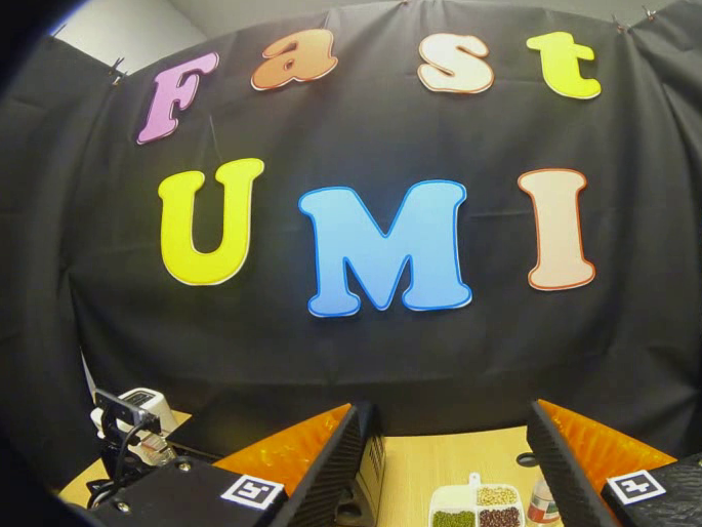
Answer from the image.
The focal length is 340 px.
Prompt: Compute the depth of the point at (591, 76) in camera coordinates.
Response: 53.1 cm

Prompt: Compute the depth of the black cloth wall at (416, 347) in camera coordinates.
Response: 62.3 cm

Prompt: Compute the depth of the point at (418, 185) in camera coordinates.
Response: 61.6 cm

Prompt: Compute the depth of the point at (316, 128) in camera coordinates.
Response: 65.0 cm

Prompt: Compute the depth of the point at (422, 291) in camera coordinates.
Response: 61.8 cm

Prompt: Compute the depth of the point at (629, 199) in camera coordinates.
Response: 50.8 cm

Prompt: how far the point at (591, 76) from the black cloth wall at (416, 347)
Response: 87.5 cm

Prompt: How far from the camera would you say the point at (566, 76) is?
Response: 54.5 cm

